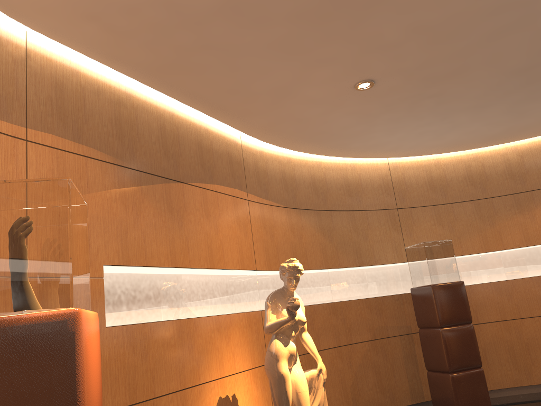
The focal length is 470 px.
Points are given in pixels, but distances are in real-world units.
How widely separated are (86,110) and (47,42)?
0.50 m

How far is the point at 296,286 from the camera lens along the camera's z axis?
3955mm

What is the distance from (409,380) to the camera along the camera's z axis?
5.89 meters

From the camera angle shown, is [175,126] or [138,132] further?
[175,126]

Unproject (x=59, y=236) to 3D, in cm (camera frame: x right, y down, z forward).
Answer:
(-79, 13, 175)

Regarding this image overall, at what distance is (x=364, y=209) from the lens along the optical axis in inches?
249

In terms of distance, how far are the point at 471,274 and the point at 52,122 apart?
554cm

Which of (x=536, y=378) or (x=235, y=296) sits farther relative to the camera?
(x=536, y=378)

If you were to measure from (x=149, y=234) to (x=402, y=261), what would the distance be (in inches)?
153

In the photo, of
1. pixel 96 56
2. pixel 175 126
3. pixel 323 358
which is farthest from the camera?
pixel 323 358

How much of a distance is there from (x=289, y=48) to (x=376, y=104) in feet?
5.05

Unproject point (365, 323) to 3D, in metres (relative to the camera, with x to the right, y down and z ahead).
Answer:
(1.18, 1.51, 5.85)

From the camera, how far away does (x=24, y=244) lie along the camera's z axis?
67.5 inches

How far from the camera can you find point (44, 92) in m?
3.04

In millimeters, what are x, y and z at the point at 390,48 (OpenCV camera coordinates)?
(949, -1226, 3717)

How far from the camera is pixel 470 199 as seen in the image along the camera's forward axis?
6.62 m

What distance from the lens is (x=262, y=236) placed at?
16.6ft

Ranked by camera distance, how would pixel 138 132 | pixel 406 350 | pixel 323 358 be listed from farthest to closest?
pixel 406 350, pixel 323 358, pixel 138 132

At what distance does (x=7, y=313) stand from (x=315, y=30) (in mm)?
2658

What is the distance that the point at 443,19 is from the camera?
3.42 metres

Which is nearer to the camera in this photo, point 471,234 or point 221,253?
point 221,253

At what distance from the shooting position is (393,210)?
6.48 m

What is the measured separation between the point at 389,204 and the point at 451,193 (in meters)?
0.96
